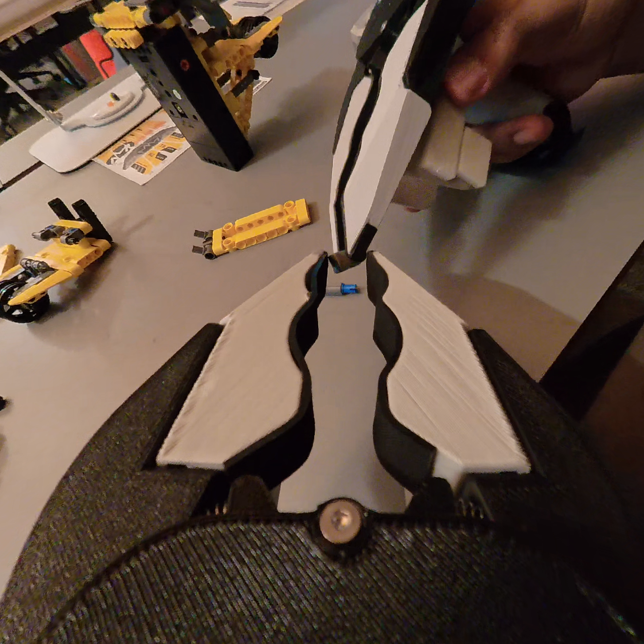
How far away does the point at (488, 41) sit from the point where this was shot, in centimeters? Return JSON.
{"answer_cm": 13.9}
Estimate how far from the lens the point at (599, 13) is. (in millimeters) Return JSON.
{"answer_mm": 152}
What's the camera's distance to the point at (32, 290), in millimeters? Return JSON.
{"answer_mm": 268}
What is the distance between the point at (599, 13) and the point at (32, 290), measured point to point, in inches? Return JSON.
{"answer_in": 14.9}
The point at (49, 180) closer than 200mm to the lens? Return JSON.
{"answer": false}
